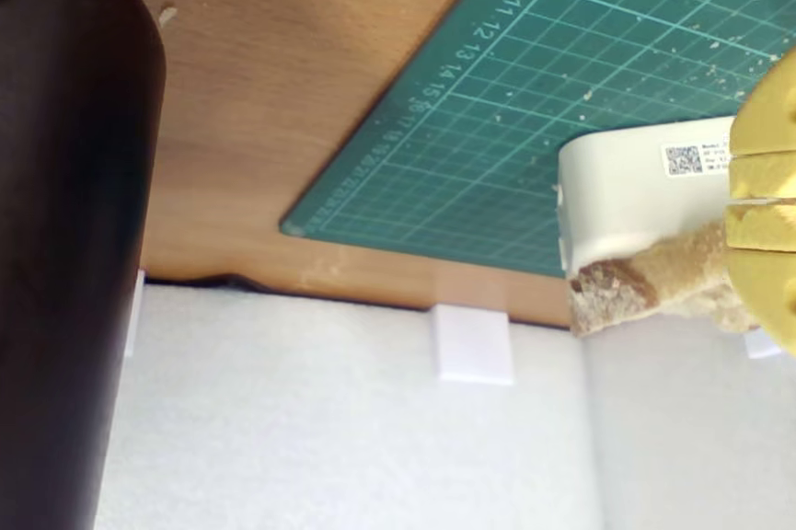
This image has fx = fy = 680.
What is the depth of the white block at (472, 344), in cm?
59.8
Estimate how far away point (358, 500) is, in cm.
54.7
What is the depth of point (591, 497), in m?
0.62
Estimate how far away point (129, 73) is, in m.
0.20
